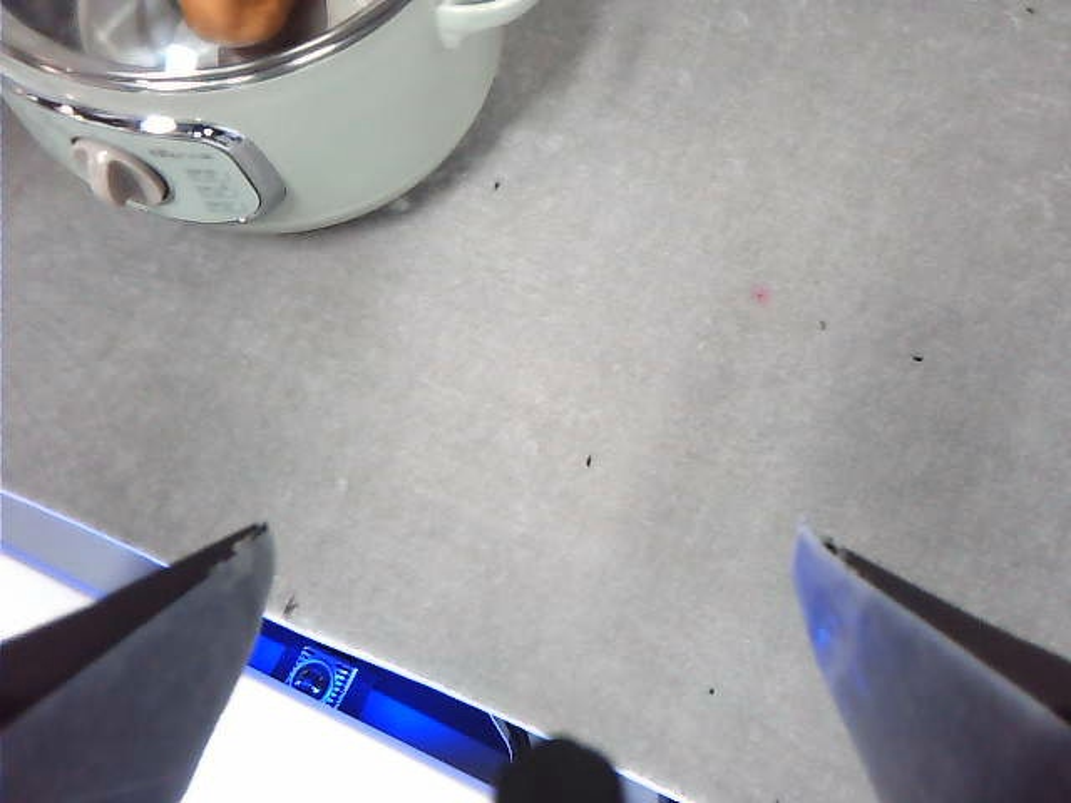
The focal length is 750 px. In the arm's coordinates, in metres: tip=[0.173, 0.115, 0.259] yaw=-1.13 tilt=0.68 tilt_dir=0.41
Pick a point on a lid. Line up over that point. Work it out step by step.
Lid: at (112, 42)
Going straight down, the gripper lands at: (528, 603)
Gap right in the picture: about -0.192 m
Gap up in the picture: about 0.235 m
Picture right, in the arm's axes = (cos(yaw), sin(yaw)) = (cos(-1.13), sin(-1.13)) = (0.427, -0.904)
Picture up, in the arm's axes = (-sin(yaw), cos(yaw)) = (0.904, 0.427)
Move = gap right * picture right + gap up * picture up = -0.192 * (0.427, -0.904) + 0.235 * (0.904, 0.427) = (0.130, 0.274) m
Goal = tip + move = (0.173, 0.115) + (0.130, 0.274) = (0.303, 0.389) m
Distance to move = sqrt(0.130^2 + 0.274^2) = 0.303 m
Lined up already (within 0.02 m)? 0.303 >= 0.02, so no
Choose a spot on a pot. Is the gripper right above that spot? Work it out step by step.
Pot: at (295, 132)
Going straight down, the gripper lands at: (528, 603)
Gap right in the picture: about -0.104 m
Gap up in the picture: about 0.185 m
Picture right, in the arm's axes = (cos(yaw), sin(yaw)) = (cos(-1.13), sin(-1.13)) = (0.427, -0.904)
Picture up, in the arm's axes = (-sin(yaw), cos(yaw)) = (0.904, 0.427)
Move = gap right * picture right + gap up * picture up = -0.104 * (0.427, -0.904) + 0.185 * (0.904, 0.427) = (0.123, 0.173) m
Goal = tip + move = (0.173, 0.115) + (0.123, 0.173) = (0.296, 0.288) m
Distance to move = sqrt(0.123^2 + 0.173^2) = 0.212 m
Lined up (within 0.02 m)? 0.212 >= 0.02, so no
